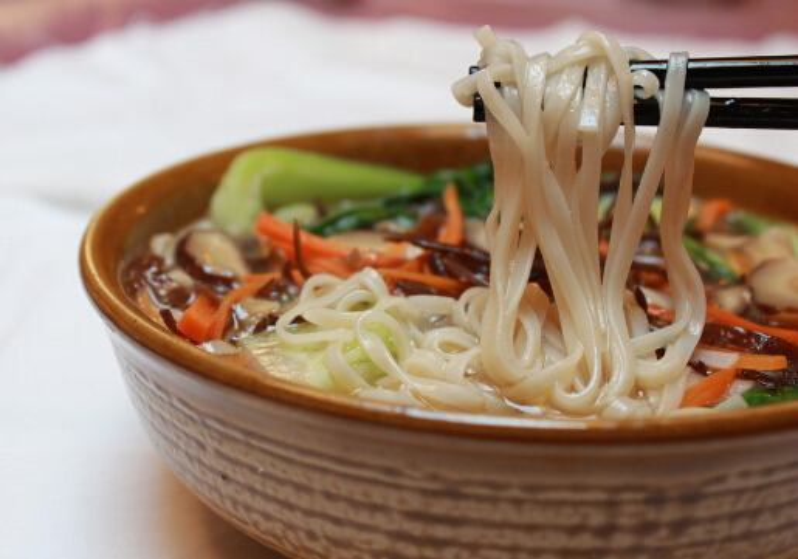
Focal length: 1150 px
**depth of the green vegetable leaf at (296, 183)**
~16.5 in

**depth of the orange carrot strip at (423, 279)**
~13.3 in

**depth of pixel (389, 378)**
~11.7 in

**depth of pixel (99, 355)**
~16.1 in

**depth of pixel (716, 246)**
~15.5 in

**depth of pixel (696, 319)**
~12.0 in

